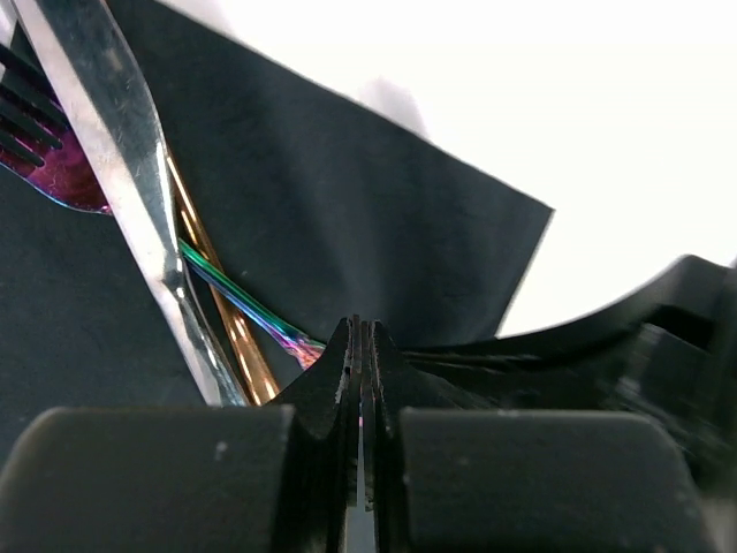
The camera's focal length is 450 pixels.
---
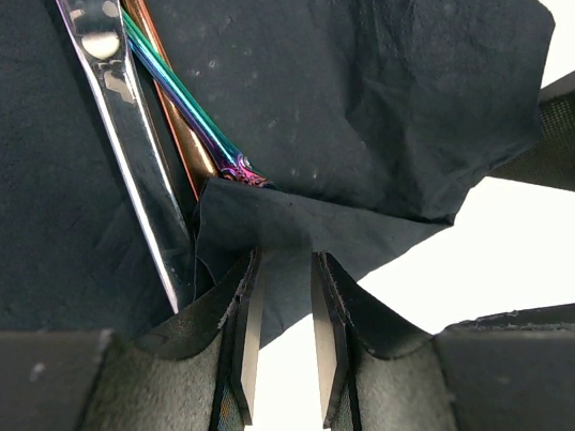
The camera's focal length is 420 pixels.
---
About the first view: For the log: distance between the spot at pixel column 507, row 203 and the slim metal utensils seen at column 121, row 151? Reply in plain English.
About 144 mm.
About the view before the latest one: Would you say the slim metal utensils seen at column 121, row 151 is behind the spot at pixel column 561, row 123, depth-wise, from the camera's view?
No
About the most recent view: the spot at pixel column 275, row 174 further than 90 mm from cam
Yes
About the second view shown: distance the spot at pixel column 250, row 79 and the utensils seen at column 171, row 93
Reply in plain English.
Close to 27 mm.
